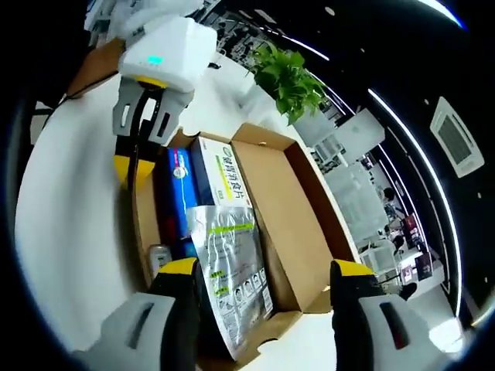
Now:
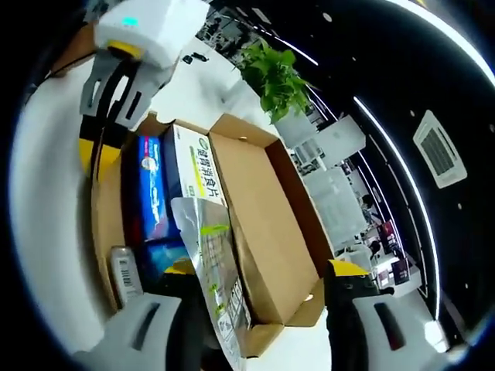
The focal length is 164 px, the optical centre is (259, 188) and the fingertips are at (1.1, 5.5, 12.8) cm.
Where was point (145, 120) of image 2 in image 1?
[175, 136]
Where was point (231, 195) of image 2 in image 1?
[255, 197]
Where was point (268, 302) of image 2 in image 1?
[289, 292]
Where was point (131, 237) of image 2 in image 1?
[166, 236]
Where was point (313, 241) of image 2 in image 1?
[333, 239]
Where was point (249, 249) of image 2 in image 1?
[273, 244]
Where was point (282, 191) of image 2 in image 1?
[302, 190]
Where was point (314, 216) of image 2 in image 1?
[333, 215]
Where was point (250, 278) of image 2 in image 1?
[273, 270]
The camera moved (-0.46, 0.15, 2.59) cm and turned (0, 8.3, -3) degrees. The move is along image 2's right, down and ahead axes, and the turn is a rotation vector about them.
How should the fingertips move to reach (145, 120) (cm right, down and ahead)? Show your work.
Match in image 1: (175, 136)
Lens distortion: too large to triangulate
Depth: about 15.3 cm
Right of the camera: about -14.1 cm
Down from the camera: about -8.4 cm
From the fingertips = (right, down, depth) - fingertips = (-14.1, -8.4, 15.3) - (1.1, 5.5, 12.8) = (-15.2, -13.9, 2.5) cm
Between the fingers? no
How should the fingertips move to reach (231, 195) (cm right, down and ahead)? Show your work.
Match in image 1: (255, 197)
Lens distortion: small
Corrected for the turn = (255, 197) rotated by (0, -8.3, 3) degrees = (231, 196)
Disparity in y = 196 - 195 = 1 px, too small to triangulate
Depth: about 20.0 cm
Right of the camera = (x - centre x) * depth / focal length = (231 - 259) * 20.0 / 164 = -3.4 cm
Down from the camera = (y - centre y) * depth / focal length = (195 - 188) * 20.0 / 164 = 0.9 cm
From the fingertips = (right, down, depth) - fingertips = (-3.4, 0.9, 20.0) - (1.1, 5.5, 12.8) = (-4.5, -4.6, 7.2) cm
Between the fingers? no
